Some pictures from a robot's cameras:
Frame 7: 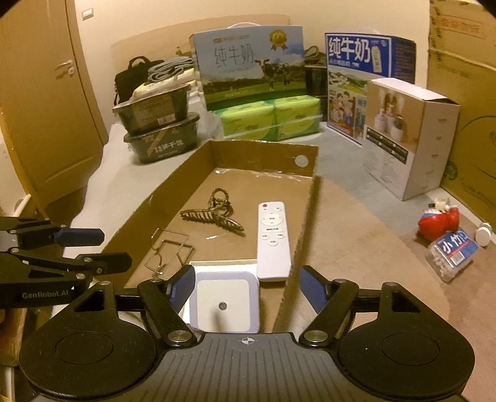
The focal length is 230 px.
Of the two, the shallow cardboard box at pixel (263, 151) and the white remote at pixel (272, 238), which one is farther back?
The shallow cardboard box.
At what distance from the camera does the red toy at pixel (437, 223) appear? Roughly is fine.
9 in.
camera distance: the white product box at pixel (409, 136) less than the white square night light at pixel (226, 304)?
No.
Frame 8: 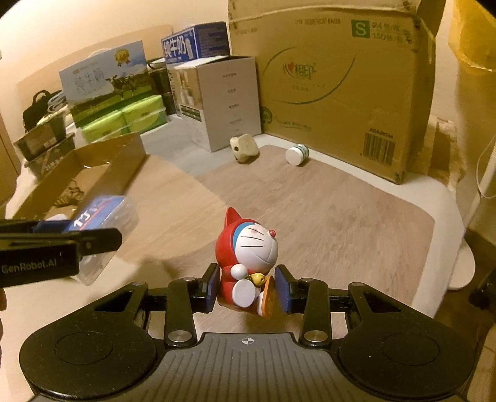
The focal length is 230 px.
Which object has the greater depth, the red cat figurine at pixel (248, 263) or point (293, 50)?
Point (293, 50).
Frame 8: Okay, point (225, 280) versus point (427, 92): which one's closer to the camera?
Point (225, 280).
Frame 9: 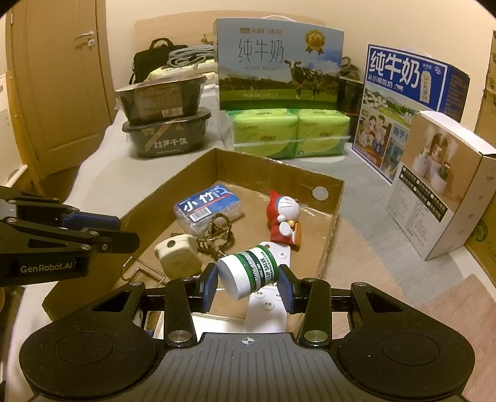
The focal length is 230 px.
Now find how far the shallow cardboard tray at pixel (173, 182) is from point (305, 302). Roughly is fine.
10 in.
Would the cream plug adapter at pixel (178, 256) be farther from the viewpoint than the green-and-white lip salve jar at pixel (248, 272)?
Yes.
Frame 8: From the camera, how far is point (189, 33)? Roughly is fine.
16 in.
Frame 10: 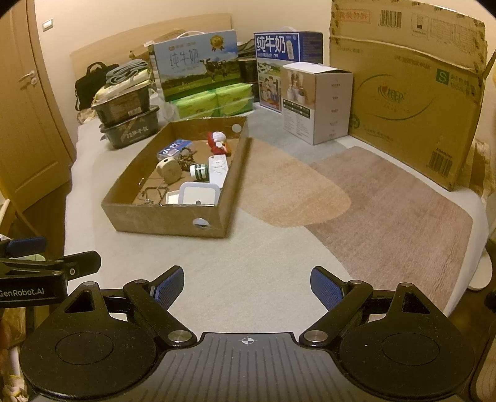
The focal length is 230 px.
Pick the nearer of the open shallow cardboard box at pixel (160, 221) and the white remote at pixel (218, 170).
The open shallow cardboard box.
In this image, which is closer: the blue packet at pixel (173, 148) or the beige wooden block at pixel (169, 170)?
The beige wooden block.
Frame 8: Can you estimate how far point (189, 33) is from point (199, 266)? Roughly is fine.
20 in.
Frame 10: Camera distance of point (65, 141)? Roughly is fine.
52 in.
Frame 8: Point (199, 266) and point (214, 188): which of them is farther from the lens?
Point (214, 188).
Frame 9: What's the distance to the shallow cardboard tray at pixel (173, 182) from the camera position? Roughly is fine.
12 in.
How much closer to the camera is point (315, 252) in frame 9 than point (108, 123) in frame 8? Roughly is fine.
10 in.
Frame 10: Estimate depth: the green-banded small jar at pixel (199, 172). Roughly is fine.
17 in.
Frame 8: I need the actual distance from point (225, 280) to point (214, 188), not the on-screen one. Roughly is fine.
10 in.
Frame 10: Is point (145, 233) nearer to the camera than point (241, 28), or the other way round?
Point (145, 233).
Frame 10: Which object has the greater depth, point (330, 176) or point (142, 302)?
Point (330, 176).
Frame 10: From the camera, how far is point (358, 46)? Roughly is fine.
15 in.
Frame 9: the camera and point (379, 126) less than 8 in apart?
No.
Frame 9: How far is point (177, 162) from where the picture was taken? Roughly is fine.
18 in.
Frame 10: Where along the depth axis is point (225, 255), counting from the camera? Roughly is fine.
13 in.
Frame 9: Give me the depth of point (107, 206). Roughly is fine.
14 in.
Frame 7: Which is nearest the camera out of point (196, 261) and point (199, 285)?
Point (199, 285).
